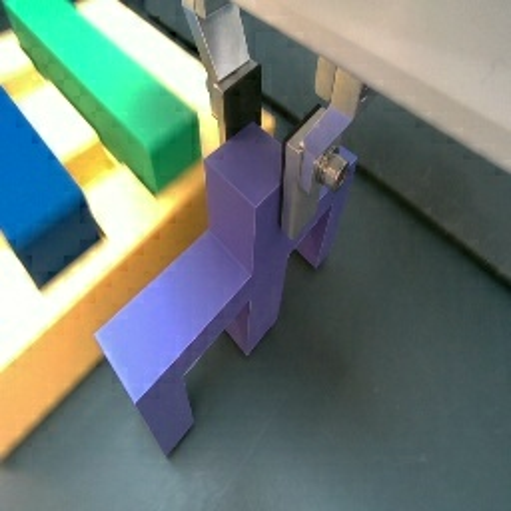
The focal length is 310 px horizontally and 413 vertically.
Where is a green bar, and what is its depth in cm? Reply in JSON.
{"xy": [150, 130], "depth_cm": 17.9}
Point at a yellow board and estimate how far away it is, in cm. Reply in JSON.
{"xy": [48, 344], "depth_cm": 15.8}
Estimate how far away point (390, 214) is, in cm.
26.8
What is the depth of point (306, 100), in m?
0.304
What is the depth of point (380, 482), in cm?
17.4
